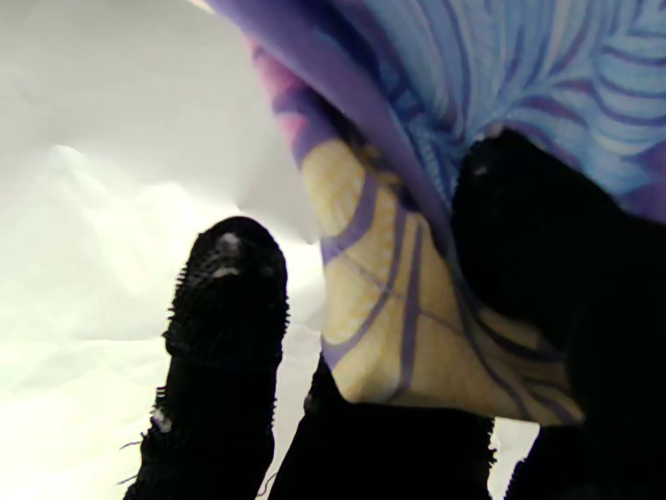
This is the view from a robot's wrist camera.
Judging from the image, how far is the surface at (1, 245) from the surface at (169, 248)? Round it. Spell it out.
Sixteen centimetres.
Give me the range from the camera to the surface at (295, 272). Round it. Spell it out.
Seventy-four centimetres.
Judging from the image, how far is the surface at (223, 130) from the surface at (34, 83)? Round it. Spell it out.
Nineteen centimetres.
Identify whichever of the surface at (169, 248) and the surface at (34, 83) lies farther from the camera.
The surface at (169, 248).
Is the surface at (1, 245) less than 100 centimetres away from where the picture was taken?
Yes.
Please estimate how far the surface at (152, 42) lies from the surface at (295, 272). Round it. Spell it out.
Thirty-four centimetres.
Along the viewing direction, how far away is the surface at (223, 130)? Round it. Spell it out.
Sixty-three centimetres.
